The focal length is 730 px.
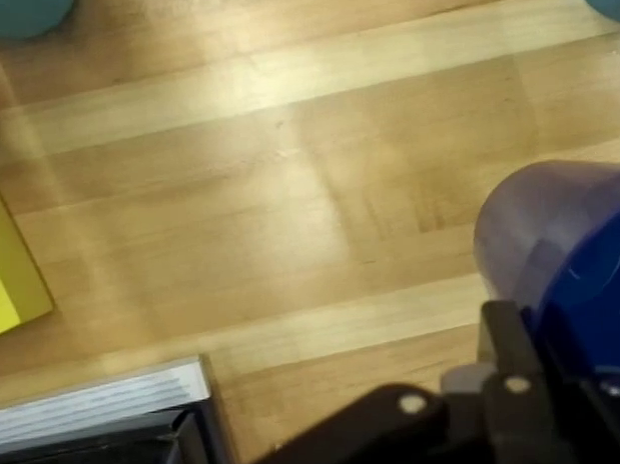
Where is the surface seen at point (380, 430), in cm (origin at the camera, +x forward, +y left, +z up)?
(11.0, -1.1, -3.1)

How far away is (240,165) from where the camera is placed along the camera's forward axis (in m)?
0.382

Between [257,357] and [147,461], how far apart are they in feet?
0.256

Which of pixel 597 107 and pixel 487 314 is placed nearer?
pixel 487 314

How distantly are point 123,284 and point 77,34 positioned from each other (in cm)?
12.6

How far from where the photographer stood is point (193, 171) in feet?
1.261

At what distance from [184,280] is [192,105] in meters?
0.089

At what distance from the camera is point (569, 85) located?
1.195 feet

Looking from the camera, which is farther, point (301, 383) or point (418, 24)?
point (301, 383)

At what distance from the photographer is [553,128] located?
1.204 feet

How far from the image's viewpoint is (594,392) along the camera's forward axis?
4.74 inches

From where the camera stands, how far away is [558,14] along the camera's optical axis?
0.361 meters

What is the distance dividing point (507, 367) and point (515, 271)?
0.175 feet

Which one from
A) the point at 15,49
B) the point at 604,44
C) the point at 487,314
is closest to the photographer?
the point at 487,314

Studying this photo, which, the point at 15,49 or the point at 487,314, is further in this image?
the point at 15,49

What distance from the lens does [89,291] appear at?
15.57 inches

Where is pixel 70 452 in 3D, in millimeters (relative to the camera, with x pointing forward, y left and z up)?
(350, 110, -103)

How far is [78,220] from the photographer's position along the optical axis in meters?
0.392

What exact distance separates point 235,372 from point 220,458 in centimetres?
4.5

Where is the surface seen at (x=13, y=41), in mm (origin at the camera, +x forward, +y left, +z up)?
(385, 143, 92)

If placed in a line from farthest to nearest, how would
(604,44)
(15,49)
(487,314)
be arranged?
(15,49)
(604,44)
(487,314)

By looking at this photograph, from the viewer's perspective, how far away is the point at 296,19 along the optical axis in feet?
1.222

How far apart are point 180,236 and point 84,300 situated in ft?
0.200
